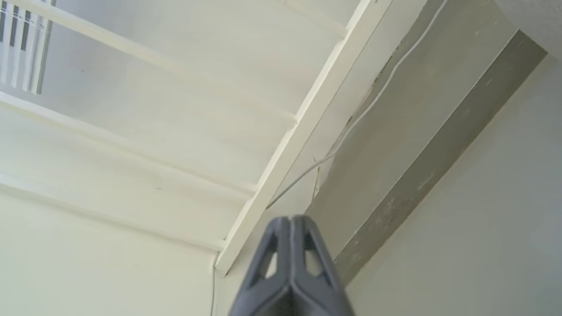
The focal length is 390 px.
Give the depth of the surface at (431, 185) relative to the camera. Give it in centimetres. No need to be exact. Around 73 cm
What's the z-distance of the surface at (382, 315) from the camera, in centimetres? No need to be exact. Around 72 cm
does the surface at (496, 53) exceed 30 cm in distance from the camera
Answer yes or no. Yes
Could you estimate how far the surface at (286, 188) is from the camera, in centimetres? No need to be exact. Around 106 cm
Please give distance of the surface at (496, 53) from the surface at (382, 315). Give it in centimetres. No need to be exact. Around 50 cm
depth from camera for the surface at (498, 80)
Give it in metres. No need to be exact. Around 0.63 m
